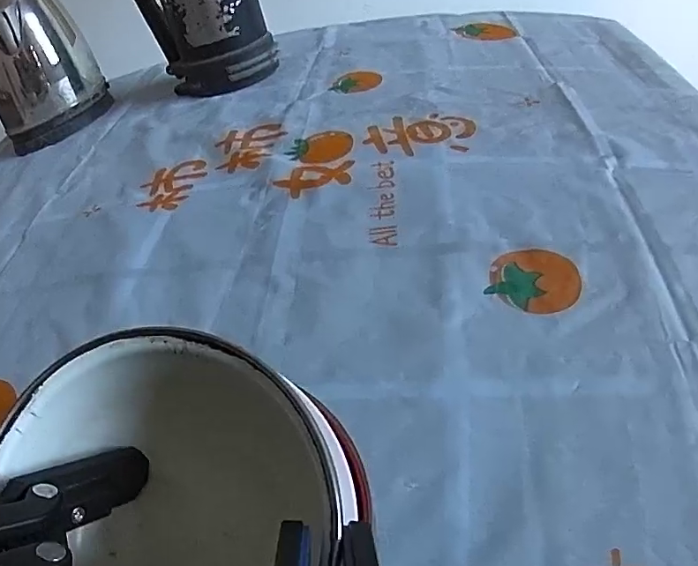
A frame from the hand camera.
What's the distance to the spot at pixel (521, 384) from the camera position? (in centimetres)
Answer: It's about 24.3 centimetres away.
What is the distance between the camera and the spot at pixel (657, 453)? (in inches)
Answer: 8.0 inches.
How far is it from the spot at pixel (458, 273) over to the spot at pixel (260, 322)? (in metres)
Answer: 0.115 metres
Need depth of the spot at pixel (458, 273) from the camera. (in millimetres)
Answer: Estimated at 305 millimetres.
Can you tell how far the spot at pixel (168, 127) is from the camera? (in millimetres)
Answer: 554 millimetres, roughly.
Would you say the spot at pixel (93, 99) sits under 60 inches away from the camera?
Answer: Yep.
